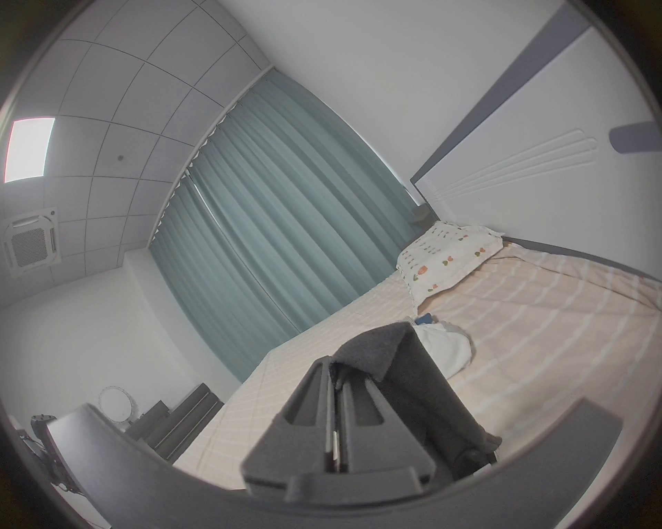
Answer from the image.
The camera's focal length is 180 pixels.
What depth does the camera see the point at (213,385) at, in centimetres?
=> about 198.9 cm
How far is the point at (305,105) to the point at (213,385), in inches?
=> about 144.1 in
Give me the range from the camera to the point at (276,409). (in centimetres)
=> about 64.2 cm
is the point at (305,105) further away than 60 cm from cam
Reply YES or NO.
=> YES
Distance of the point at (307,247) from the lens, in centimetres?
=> about 166.2 cm
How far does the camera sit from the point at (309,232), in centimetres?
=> about 162.8 cm
